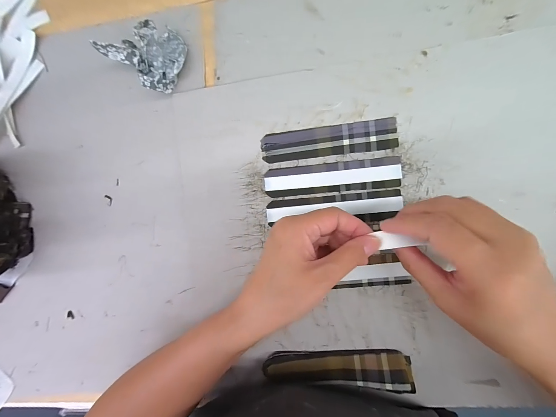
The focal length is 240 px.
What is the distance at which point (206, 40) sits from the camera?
0.268 m

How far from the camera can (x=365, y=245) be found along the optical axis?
0.611 ft

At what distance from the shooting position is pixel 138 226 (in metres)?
0.290

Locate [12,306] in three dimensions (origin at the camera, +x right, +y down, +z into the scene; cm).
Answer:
(-35.0, 13.0, 31.6)

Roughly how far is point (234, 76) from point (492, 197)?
0.297 m

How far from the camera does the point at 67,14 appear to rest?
0.924 ft

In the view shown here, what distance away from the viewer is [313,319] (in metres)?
0.267

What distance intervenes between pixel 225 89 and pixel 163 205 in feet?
0.498

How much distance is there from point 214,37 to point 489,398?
48.1 centimetres

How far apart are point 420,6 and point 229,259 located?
33.1 cm

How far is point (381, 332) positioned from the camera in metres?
0.259

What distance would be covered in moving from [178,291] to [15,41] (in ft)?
1.164

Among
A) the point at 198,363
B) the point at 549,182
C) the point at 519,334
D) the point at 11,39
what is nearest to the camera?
the point at 519,334

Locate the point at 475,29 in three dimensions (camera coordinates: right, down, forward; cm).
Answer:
(19.4, -17.6, 23.6)

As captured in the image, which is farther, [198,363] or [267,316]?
[198,363]

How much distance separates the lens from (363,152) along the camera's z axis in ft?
0.833

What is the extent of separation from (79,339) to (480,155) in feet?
1.698

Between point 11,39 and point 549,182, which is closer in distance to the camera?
point 549,182

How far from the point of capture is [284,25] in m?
0.259

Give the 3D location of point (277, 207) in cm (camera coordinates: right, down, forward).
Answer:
(-0.1, -0.1, 26.9)

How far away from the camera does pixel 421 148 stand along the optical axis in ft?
0.808

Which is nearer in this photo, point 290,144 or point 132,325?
point 290,144

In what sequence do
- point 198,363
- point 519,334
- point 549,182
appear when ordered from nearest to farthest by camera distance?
1. point 519,334
2. point 198,363
3. point 549,182
